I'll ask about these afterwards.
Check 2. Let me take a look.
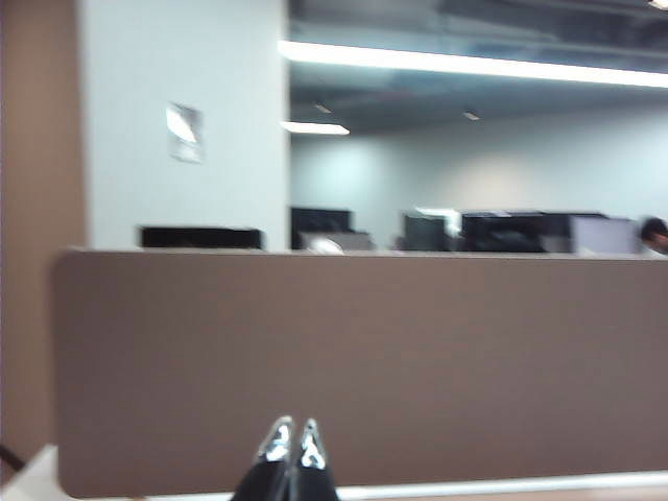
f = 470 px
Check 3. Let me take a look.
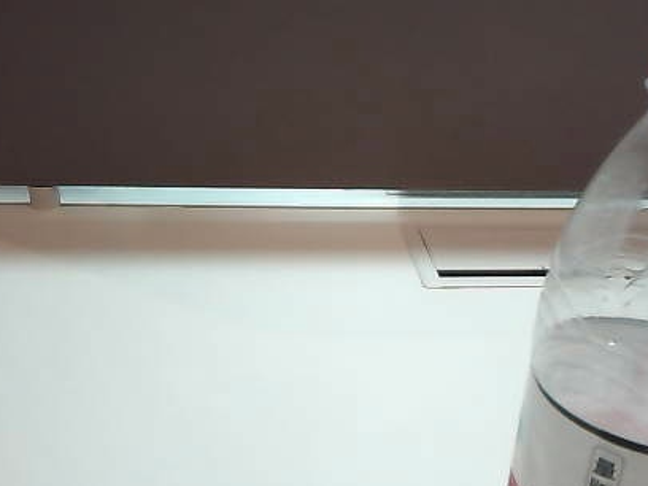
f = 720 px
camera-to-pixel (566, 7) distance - 0.58 m
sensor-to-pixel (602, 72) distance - 0.60 m
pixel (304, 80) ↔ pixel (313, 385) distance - 0.29 m
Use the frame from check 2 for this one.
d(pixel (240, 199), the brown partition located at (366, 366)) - 1.93 m
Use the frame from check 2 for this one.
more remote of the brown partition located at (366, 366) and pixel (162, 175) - Pixel (162, 175)
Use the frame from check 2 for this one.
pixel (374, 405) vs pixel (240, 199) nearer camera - Pixel (374, 405)
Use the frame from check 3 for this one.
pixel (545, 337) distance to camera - 0.19 m
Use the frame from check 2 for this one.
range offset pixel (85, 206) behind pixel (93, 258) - 1.22 m
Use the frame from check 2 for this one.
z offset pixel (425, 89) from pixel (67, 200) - 3.14 m
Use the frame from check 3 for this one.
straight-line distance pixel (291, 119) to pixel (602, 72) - 0.27 m
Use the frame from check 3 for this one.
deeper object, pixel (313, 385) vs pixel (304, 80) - Pixel (304, 80)
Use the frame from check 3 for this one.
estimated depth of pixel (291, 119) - 0.62 m
